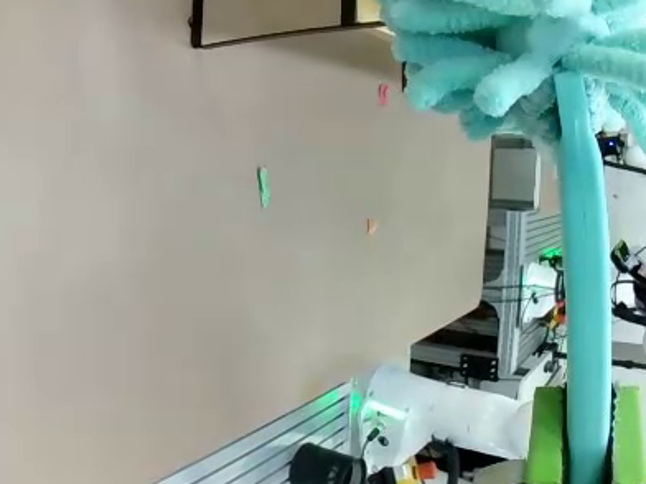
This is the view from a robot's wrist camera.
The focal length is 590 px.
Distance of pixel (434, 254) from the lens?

Looking through the camera, pixel (434, 254) is about 39.9 inches away.

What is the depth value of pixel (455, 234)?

The range from the camera to pixel (455, 234) is 43.5 inches.

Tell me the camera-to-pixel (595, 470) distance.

Measured from the camera, pixel (595, 470) is 4.3 inches away.

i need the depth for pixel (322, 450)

Seen from the camera, pixel (322, 450) lies at a depth of 36.0 inches.

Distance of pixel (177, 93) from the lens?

The z-distance from the camera to pixel (177, 93) is 19.5 inches.

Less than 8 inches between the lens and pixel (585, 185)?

Yes

